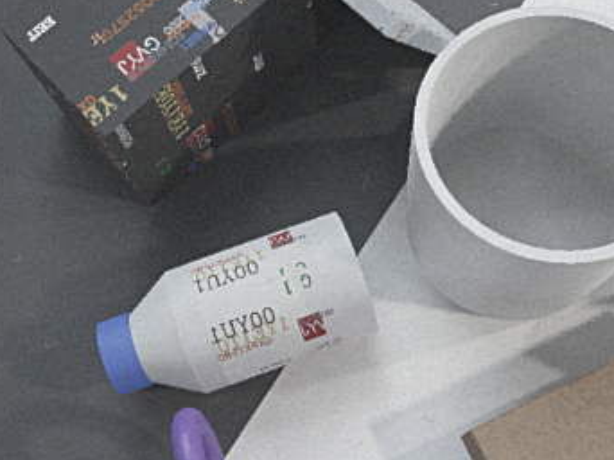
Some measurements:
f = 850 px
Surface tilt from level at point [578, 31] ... 90 degrees
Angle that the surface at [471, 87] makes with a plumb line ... 1 degree
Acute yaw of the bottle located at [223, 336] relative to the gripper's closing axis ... 18 degrees
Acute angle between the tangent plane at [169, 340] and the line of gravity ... 55 degrees
